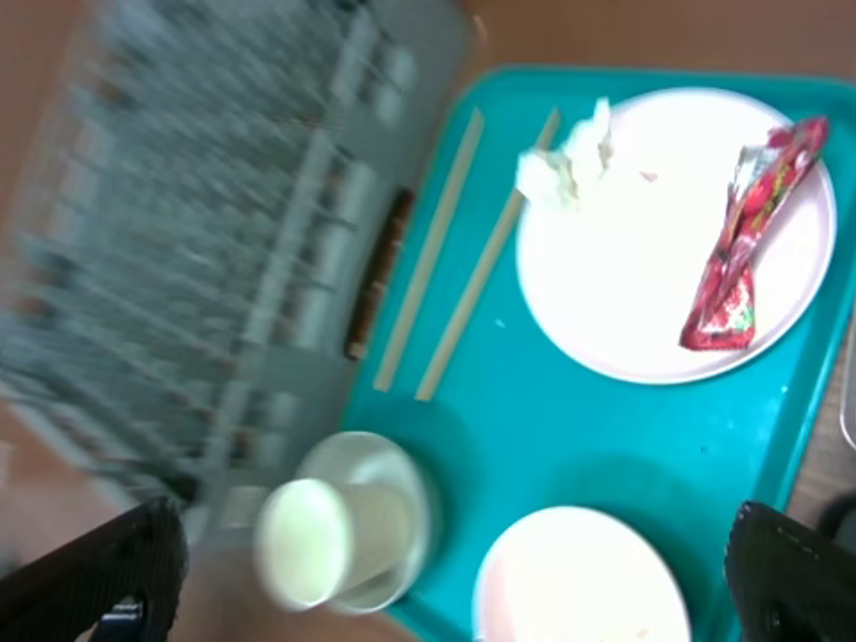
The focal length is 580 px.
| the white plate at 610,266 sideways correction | Right 10 cm |
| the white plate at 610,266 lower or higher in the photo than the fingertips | Higher |
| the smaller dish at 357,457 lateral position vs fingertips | Left 7 cm |
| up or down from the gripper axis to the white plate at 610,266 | Down |
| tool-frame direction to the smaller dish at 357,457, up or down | Down |
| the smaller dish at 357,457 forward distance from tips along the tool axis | 28 cm |
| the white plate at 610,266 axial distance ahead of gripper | 29 cm |
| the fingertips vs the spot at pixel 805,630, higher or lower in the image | Higher |
